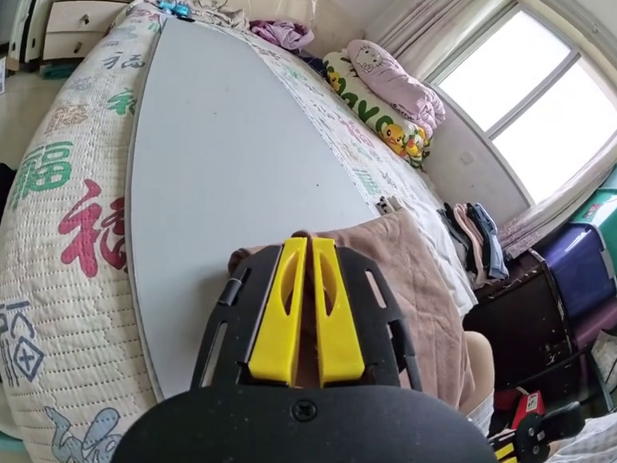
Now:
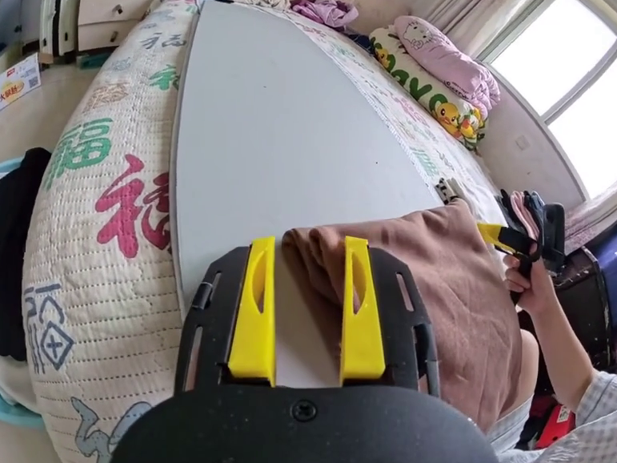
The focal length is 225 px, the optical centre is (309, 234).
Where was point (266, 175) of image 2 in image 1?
[212, 200]
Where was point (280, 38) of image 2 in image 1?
[235, 61]
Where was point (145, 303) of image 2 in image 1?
[106, 318]
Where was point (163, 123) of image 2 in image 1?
[119, 149]
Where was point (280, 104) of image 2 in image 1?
[228, 131]
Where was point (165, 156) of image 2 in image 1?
[120, 182]
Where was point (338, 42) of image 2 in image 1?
[291, 65]
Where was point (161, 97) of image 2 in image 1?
[117, 122]
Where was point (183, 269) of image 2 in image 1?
[138, 287]
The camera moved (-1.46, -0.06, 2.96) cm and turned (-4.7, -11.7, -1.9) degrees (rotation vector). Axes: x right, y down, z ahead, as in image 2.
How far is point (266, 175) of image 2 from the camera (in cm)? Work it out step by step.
Same point in image 1: (212, 200)
Lens distortion: too large to triangulate
Depth ≈ 24.2 cm
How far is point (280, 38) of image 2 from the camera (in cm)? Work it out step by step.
Same point in image 1: (235, 61)
Lens distortion: too large to triangulate
Depth ≈ 59.5 cm
